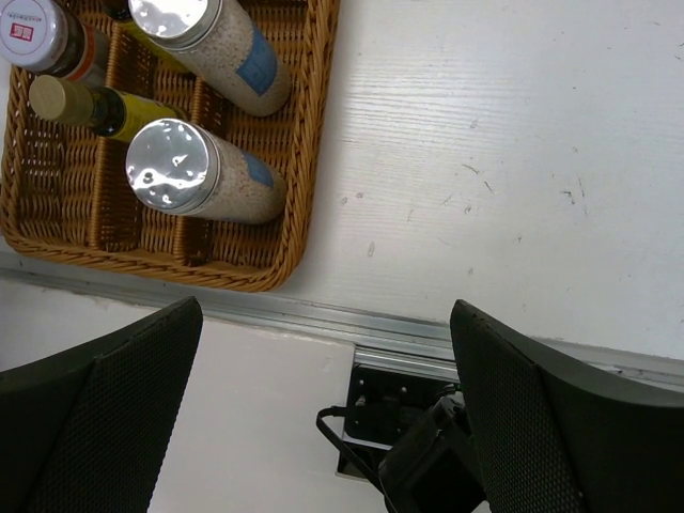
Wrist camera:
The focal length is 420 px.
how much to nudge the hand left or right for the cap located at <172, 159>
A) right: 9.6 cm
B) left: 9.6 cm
B
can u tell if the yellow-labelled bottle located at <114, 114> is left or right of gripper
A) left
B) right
A
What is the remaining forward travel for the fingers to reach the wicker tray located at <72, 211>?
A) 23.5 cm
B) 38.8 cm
A
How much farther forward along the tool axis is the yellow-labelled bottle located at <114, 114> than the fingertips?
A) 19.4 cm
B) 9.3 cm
A
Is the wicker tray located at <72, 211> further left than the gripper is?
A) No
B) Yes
B
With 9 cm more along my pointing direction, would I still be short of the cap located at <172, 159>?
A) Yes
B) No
A
